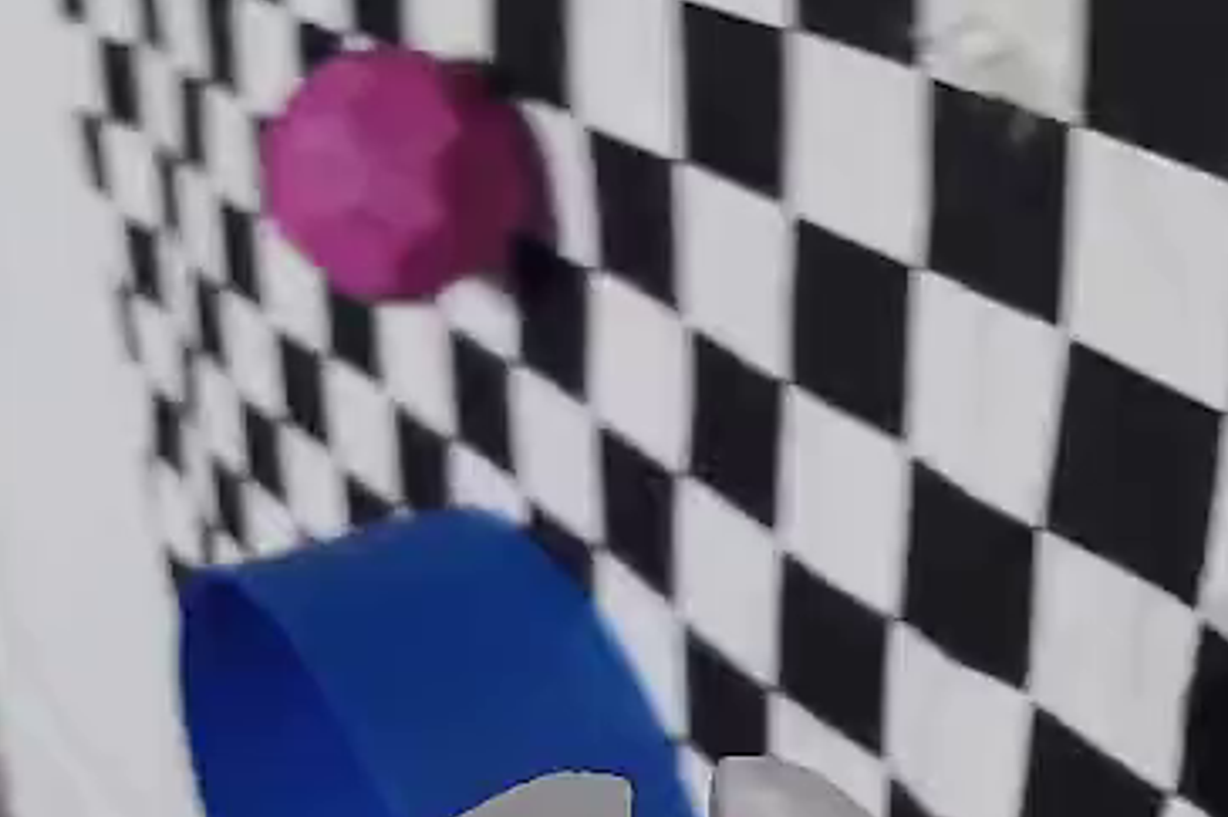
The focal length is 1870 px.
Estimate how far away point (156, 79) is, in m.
0.35
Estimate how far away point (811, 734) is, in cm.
21.9
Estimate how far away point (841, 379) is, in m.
0.20
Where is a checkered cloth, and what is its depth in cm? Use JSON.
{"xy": [986, 376], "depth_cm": 17.6}
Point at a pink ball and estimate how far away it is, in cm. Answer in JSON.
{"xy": [403, 190], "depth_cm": 22.2}
